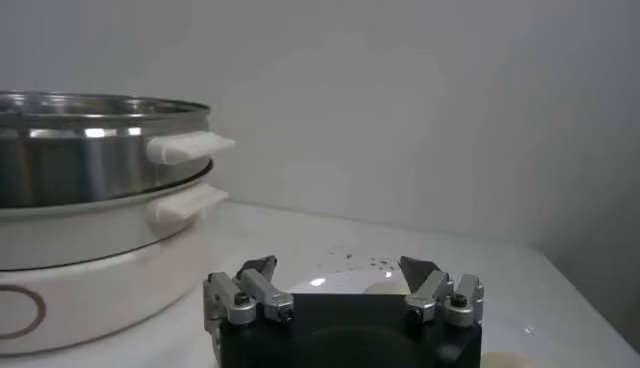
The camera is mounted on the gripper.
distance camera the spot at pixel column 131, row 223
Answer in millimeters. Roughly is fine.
280 millimetres
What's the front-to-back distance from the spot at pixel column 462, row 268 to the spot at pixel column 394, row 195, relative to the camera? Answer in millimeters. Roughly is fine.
111 millimetres
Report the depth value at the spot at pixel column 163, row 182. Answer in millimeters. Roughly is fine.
300 millimetres
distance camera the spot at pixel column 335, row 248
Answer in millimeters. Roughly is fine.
515 millimetres
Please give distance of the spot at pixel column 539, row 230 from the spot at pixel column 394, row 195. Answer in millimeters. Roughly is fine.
256 millimetres
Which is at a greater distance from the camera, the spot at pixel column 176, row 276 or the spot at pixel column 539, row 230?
the spot at pixel column 539, row 230
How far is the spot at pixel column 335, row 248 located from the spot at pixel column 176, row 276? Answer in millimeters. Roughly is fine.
248 millimetres
